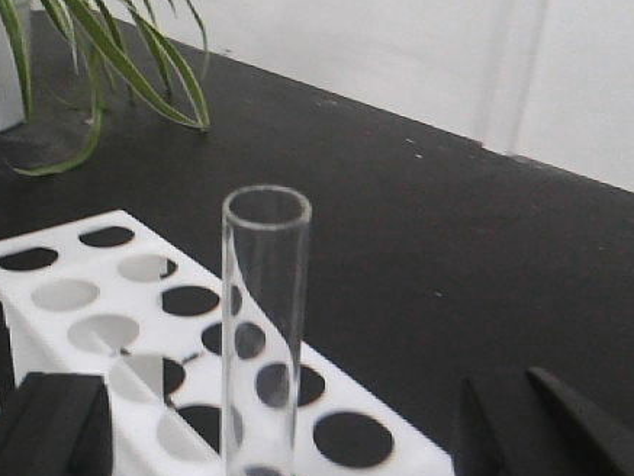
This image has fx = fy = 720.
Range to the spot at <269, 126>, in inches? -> 28.7 in
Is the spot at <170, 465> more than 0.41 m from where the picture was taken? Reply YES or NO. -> NO
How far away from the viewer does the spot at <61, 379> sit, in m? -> 0.115 m
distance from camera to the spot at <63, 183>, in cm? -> 56.2 cm
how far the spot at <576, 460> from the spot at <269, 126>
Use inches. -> 25.9 in
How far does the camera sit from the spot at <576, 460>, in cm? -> 9.3 cm
